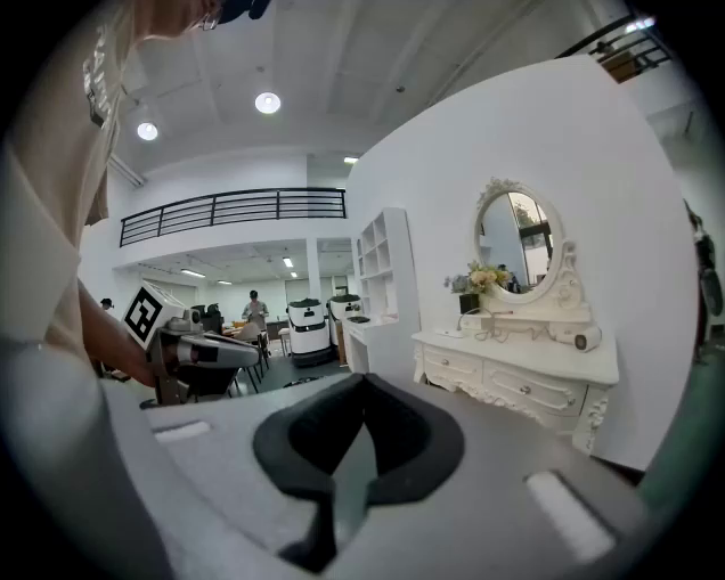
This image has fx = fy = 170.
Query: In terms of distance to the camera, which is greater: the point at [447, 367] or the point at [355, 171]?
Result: The point at [355, 171] is farther.
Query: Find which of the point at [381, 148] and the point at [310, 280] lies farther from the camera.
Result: The point at [310, 280] is more distant.
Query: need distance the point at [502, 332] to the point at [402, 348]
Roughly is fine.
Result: That's roughly 1.0 m.
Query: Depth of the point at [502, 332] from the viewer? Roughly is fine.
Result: It's roughly 0.8 m from the lens.
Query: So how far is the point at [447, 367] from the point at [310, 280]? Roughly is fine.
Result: They're about 3.1 m apart.
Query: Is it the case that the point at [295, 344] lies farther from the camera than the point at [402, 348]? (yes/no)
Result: Yes
